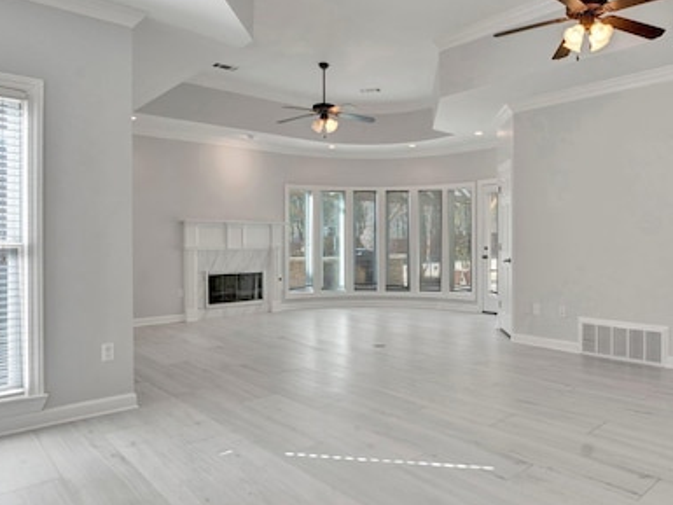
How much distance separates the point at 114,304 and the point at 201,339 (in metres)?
2.78

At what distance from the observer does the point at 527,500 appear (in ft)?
7.40

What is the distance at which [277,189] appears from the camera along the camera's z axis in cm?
919

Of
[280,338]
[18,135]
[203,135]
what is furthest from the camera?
[203,135]

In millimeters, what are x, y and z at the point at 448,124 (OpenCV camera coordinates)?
(1590, -1780, 6977)

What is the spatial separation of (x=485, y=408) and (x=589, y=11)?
2818 millimetres

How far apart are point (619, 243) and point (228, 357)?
13.8 ft

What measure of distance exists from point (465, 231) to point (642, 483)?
685 cm

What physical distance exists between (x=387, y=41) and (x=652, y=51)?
2714 millimetres

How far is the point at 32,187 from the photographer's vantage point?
3435 millimetres

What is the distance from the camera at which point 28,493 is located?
8.56 ft

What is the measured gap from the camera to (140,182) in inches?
305

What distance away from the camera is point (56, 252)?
11.7 ft

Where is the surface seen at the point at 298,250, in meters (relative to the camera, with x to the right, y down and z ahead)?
(-0.66, -0.03, 9.56)

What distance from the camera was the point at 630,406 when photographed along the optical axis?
11.4ft

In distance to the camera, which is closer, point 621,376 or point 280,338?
point 621,376

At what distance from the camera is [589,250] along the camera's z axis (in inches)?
202

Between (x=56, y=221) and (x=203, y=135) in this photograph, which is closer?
(x=56, y=221)

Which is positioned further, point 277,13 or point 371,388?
point 277,13

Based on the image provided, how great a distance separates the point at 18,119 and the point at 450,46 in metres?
4.04

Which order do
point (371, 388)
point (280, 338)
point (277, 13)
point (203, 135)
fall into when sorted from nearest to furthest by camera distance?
point (371, 388)
point (277, 13)
point (280, 338)
point (203, 135)

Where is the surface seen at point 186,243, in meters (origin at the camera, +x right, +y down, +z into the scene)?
(-2.24, -0.13, 8.08)

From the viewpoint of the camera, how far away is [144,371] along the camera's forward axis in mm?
4967
